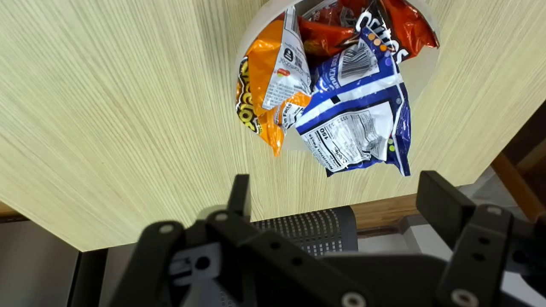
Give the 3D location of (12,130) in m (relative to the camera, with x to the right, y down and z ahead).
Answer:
(-0.330, -0.025, 0.391)

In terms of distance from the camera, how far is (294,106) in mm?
290

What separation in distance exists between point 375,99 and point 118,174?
422 millimetres

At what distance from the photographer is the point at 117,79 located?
359 mm

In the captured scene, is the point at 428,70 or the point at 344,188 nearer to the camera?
the point at 428,70

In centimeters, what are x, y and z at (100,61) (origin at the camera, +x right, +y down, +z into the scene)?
(-19.1, -9.6, 33.8)

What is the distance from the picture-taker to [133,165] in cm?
48.4

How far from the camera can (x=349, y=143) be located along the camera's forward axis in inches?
11.79

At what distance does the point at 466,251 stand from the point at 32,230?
7.110 feet

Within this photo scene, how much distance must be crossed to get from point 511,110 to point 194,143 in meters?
0.534

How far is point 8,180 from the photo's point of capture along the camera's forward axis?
464 millimetres

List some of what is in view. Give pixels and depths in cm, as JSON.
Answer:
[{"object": "blue-and-white bag", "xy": [354, 111], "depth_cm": 26.6}, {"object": "orange bag", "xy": [264, 64], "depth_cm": 25.3}]

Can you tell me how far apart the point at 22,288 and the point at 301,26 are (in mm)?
1944

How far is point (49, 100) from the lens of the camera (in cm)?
36.6

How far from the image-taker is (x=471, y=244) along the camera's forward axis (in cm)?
8.8

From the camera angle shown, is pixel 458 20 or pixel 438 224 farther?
pixel 458 20

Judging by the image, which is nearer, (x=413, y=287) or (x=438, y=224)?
(x=413, y=287)

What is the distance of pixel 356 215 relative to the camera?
8.394 ft
